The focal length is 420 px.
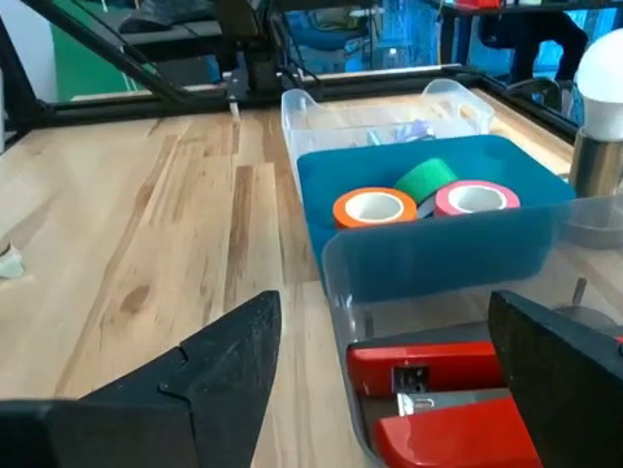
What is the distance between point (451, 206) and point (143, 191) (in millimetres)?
333

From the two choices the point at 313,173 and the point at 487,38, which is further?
the point at 487,38

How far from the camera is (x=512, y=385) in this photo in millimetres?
90

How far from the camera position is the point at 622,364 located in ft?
0.203

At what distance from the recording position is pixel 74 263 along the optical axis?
1.217 ft

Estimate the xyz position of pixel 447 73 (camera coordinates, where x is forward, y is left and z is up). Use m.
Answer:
(0.746, -0.250, 0.295)

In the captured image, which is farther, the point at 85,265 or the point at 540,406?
the point at 85,265

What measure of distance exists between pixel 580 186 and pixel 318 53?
3.005 m

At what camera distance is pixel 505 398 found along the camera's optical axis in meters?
0.180

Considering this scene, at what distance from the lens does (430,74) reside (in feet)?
2.464

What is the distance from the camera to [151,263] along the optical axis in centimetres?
36.1

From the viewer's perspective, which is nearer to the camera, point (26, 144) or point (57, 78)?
point (26, 144)

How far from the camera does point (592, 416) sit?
2.52 inches

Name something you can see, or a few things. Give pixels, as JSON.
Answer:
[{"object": "red stapler", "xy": [499, 389]}]

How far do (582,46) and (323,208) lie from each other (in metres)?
3.249

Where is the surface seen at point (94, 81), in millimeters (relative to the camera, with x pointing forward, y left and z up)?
(2365, 1164, 823)

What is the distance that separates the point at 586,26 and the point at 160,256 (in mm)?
3892

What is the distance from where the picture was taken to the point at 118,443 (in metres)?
0.045
